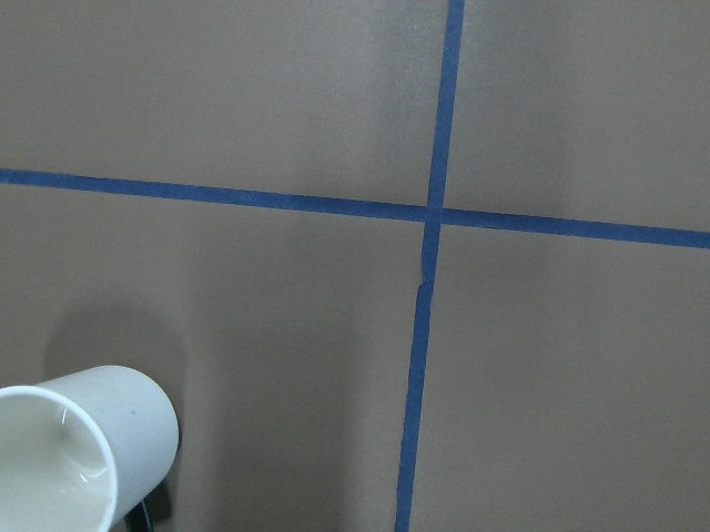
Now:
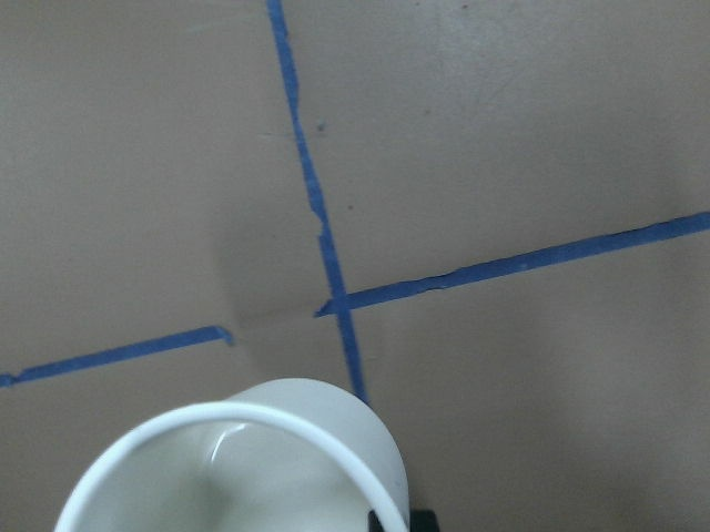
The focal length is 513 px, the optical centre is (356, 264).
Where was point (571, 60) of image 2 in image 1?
[99, 26]
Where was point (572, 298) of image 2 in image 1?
[34, 217]
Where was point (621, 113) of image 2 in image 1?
[118, 82]
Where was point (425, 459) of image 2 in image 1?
out of view
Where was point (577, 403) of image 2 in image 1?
[10, 301]
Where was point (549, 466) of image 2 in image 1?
out of view
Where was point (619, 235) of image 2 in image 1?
[83, 178]
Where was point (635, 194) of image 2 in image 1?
[105, 150]
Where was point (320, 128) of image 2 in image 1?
out of view
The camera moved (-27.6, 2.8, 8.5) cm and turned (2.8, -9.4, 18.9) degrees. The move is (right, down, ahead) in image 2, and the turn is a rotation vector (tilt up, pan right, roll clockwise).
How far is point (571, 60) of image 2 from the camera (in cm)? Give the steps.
In image 1: (99, 26)
Lens distortion: small
With the camera's turn undone = (99, 26) rotated by (-2.8, 9.4, -18.9) degrees = (147, 145)
Disparity in x = 147 − 571 = -424 px
Pixels from centre = 147 − 356 = -209 px
Depth = (focal length × move right − pixels from centre × move ahead) ÷ disparity = (513 × (-27.6) − (-209) × 8.5) ÷ (-424) = (-14158.8 − (-1776.5)) ÷ (-424) = -12382.3 ÷ (-424) = 29.2 cm
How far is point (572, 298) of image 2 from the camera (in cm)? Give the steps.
In image 1: (34, 217)
Lens distortion: small
With the camera's turn undone = (34, 217) rotated by (-2.8, 9.4, -18.9) degrees = (145, 330)
Disparity in x = 145 − 572 = -427 px
Pixels from centre = 145 − 356 = -211 px
Depth = (focal length × move right − pixels from centre × move ahead) ÷ disparity = (513 × (-27.6) − (-211) × 8.5) ÷ (-427) = (-14158.8 − (-1793.5)) ÷ (-427) = -12365.3 ÷ (-427) = 29.0 cm
